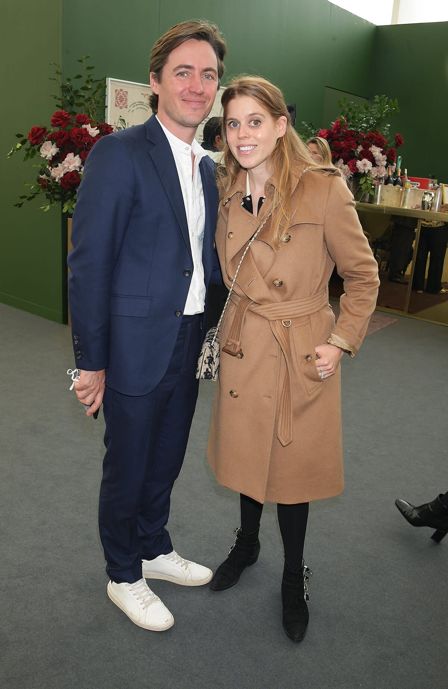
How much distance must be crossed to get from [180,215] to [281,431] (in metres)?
0.68

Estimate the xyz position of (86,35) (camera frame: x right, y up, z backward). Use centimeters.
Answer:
(-104, 234, -441)

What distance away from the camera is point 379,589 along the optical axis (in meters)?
2.06

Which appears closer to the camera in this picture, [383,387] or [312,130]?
[383,387]

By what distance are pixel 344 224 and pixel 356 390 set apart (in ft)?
8.08

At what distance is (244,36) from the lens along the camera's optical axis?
5871mm

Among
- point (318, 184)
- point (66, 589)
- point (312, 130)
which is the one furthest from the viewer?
point (312, 130)

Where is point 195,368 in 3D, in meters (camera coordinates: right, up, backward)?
(-0.09, -0.08, -1.82)

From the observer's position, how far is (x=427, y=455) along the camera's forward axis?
3051 millimetres

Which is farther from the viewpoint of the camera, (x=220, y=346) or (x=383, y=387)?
(x=383, y=387)

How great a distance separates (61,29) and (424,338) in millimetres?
3854

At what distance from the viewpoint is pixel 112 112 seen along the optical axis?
15.2 feet

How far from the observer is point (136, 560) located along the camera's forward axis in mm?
1858

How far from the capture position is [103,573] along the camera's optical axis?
2.04m

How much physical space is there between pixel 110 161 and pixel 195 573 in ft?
4.53

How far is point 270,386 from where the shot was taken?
1.68m

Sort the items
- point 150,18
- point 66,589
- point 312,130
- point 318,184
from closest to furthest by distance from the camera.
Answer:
point 318,184 < point 66,589 < point 150,18 < point 312,130

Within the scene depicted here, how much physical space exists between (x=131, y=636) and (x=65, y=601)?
10.4 inches

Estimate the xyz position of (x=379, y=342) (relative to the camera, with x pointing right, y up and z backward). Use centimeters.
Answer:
(134, 2, -502)

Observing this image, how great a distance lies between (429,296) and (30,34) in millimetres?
4218

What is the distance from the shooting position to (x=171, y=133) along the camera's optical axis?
165 centimetres

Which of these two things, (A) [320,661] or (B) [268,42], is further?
(B) [268,42]

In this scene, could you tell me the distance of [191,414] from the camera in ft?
6.25
